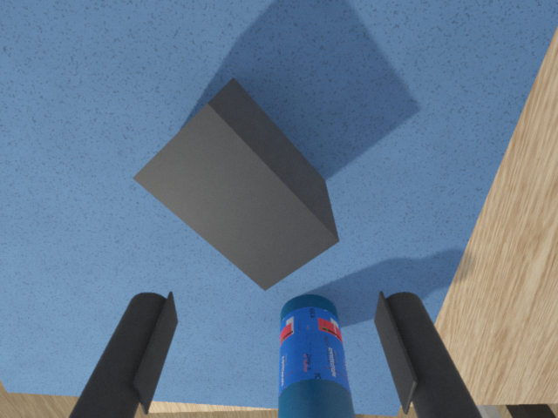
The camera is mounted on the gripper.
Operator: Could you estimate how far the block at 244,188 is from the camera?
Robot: about 158 millimetres
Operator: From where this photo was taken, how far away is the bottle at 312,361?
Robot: about 232 millimetres
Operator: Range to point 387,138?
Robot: about 222 millimetres
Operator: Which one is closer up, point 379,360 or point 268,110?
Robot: point 268,110
